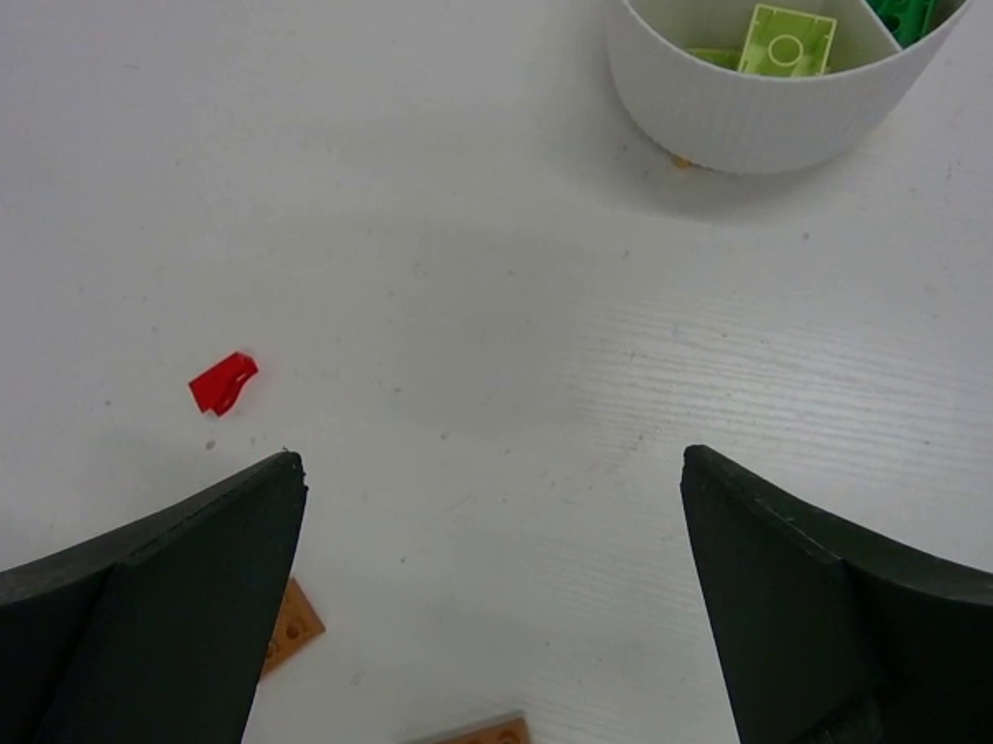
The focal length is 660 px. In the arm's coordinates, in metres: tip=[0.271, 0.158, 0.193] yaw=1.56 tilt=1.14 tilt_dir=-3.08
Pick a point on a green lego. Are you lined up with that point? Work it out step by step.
Green lego: pixel (788, 42)
Going straight down, the gripper lands at: (564, 509)
Offset right in the image ≈ 0.103 m
Offset up in the image ≈ 0.173 m
Image right, in the arm's axes = (cos(yaw), sin(yaw)) = (cos(1.56), sin(1.56)) = (0.011, 1.000)
Image up, in the arm's axes = (-sin(yaw), cos(yaw)) = (-1.000, 0.011)
Move = offset right * image right + offset up * image up = 0.103 * (0.011, 1.000) + 0.173 * (-1.000, 0.011) = (-0.172, 0.105) m
Goal = tip + move = (0.271, 0.158) + (-0.172, 0.105) = (0.099, 0.263) m
Distance to move = sqrt((-0.172)^2 + 0.105^2) = 0.202 m
Lined up (within 0.02 m)? 0.202 >= 0.02, so no
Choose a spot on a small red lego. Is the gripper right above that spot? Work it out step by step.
Small red lego: pixel (215, 389)
Going straight down, the gripper lands at: (564, 509)
Offset right in the image ≈ -0.178 m
Offset up in the image ≈ 0.064 m
Image right, in the arm's axes = (cos(yaw), sin(yaw)) = (cos(1.56), sin(1.56)) = (0.011, 1.000)
Image up, in the arm's axes = (-sin(yaw), cos(yaw)) = (-1.000, 0.011)
Move = offset right * image right + offset up * image up = -0.178 * (0.011, 1.000) + 0.064 * (-1.000, 0.011) = (-0.066, -0.177) m
Goal = tip + move = (0.271, 0.158) + (-0.066, -0.177) = (0.205, -0.019) m
Distance to move = sqrt((-0.066)^2 + (-0.177)^2) = 0.189 m
Lined up (within 0.02 m)? 0.189 >= 0.02, so no
